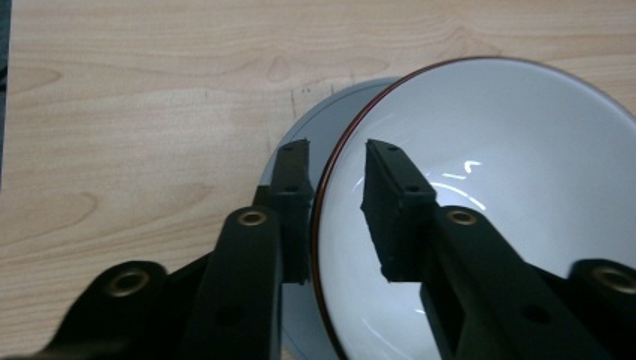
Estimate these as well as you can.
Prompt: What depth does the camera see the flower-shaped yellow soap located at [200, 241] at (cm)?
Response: I don't see any flower-shaped yellow soap in this image.

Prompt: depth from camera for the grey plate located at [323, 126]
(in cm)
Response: Somewhere near 16.0 centimeters.

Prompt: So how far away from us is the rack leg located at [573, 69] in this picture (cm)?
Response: I don't see a rack leg.

